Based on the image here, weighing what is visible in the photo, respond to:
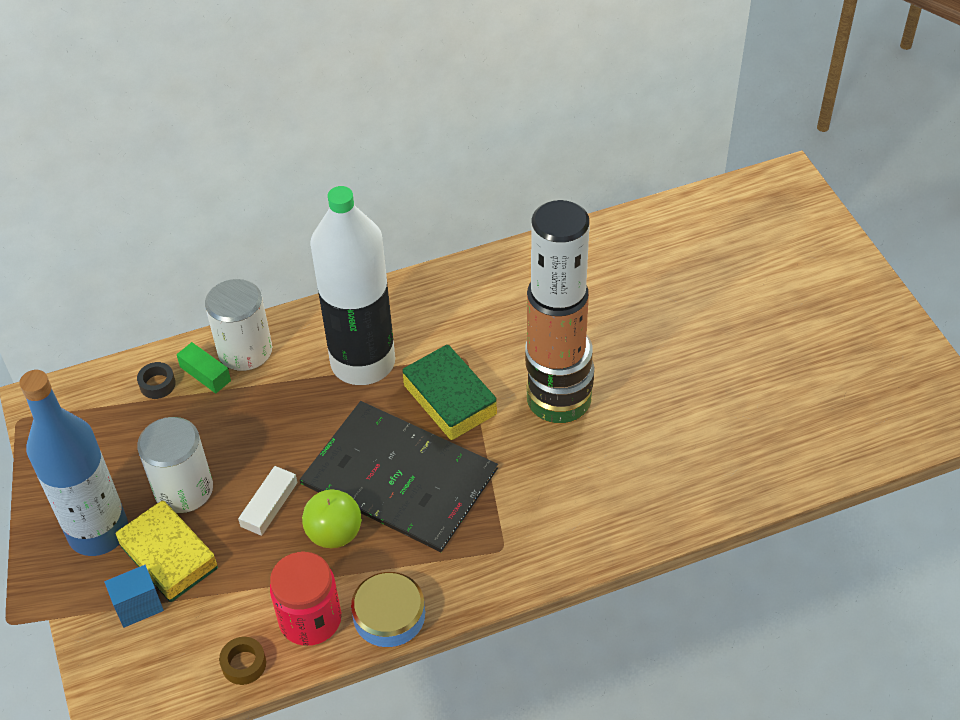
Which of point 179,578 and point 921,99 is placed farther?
point 921,99

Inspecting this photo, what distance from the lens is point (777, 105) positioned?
3430 mm

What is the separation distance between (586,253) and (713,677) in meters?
1.123

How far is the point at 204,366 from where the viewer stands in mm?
1910

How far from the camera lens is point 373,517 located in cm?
178.4

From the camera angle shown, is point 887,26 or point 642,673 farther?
point 887,26

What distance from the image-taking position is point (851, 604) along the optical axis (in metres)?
2.597

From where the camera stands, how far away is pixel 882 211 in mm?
3205

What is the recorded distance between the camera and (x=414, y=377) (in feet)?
6.174

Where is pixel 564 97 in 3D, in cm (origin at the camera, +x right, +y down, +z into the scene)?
(13.0, -40.5, 222.8)

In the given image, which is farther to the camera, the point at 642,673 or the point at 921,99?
the point at 921,99

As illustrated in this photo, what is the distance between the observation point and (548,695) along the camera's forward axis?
250.0 centimetres

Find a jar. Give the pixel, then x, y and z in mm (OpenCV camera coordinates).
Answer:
(305,598), at (-194, 266, 1609)

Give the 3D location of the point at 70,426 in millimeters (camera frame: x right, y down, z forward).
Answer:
(-457, 74, 1611)

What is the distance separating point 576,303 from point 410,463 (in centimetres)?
30.4

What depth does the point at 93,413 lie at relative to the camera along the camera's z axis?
1900 millimetres

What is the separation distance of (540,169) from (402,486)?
726mm

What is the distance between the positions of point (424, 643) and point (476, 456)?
0.866 ft
